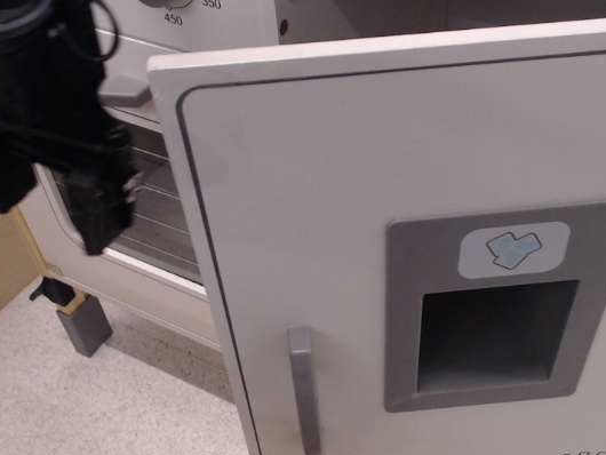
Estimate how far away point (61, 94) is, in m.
0.276
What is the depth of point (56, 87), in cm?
27.2
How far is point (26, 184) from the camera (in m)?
0.335
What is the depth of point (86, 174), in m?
0.275
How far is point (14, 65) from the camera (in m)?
0.249
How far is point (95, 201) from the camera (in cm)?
28.1
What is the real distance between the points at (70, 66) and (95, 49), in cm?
1.5
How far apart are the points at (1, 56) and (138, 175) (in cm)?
6.5
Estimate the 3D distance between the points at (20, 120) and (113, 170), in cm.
3.9
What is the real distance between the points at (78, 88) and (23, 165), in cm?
6.6
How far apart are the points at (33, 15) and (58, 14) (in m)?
0.019
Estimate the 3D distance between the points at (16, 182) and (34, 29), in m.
0.099
